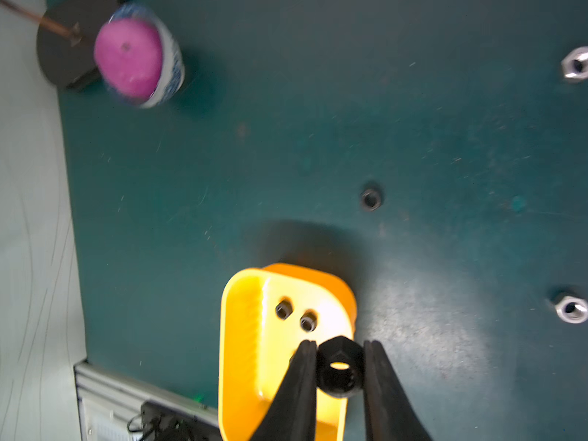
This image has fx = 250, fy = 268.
Q1. distance from camera to the black nut located at column 340, row 377? [inches] Format: JSON
A1. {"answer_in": 3.2}

Q2. Jaw opening for the black nut located at column 340, row 377? [inches] Format: JSON
A2. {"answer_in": 0.6}

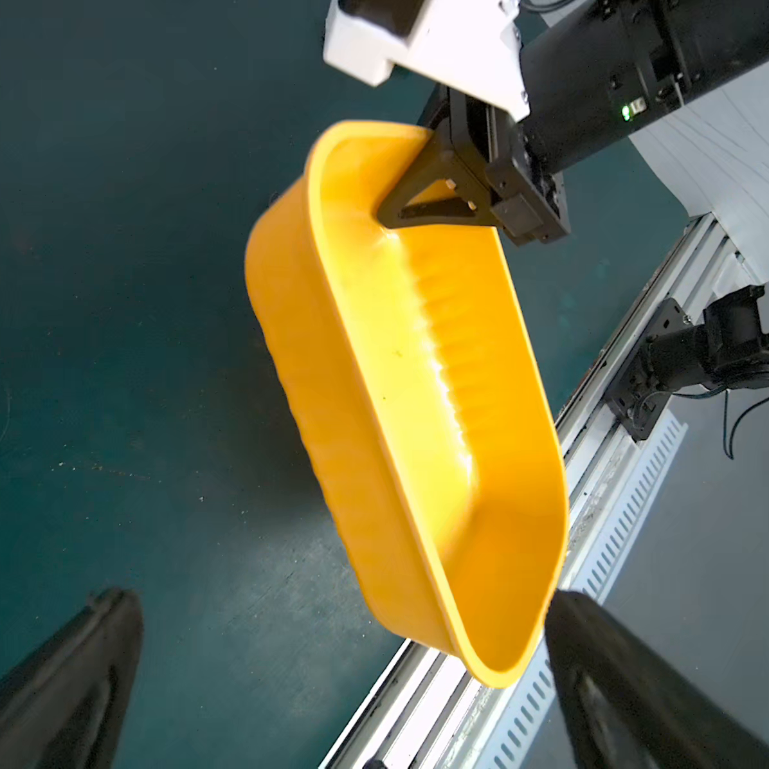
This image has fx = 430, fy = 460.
Q3. distance from camera to the box located at column 402, row 399? [inches] Format: JSON
A3. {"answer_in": 11.0}

